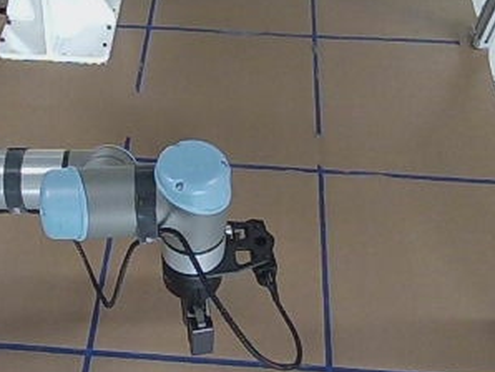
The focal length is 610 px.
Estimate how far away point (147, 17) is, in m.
1.51
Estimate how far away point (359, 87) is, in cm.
137.3
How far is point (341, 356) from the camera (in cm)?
102.0
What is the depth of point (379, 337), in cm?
103.8
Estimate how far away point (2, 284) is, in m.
1.09
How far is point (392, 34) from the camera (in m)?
1.47
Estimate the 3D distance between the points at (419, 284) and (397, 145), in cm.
32.0
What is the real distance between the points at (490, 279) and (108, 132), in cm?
79.4
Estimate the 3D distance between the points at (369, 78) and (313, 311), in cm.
59.2
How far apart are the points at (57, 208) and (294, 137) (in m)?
0.77
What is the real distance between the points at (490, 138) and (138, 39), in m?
0.82
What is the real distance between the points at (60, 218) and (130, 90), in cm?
78.8
